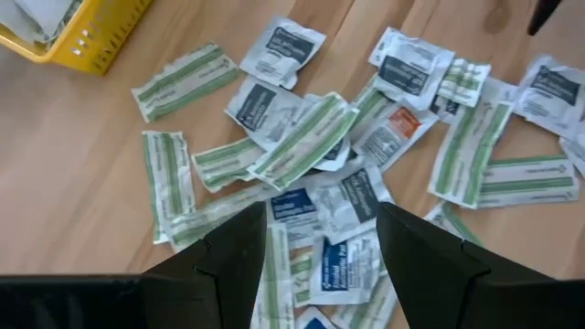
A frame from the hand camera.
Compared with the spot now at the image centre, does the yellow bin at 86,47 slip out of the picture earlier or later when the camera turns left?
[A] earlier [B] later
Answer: B
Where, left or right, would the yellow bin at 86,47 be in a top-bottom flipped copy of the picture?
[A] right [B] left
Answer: B
